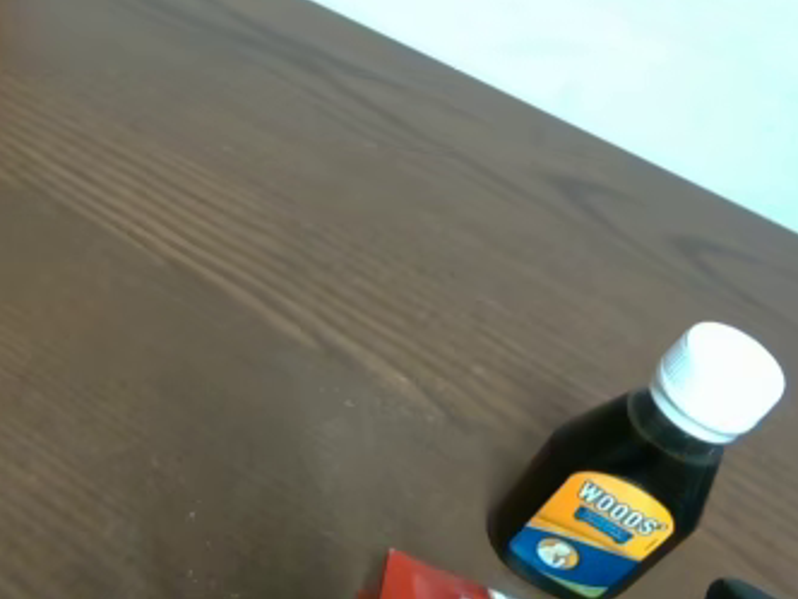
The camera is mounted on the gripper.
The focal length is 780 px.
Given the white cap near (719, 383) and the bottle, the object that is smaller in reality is the white cap.
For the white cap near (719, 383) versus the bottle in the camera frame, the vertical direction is up.
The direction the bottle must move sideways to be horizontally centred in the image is left.
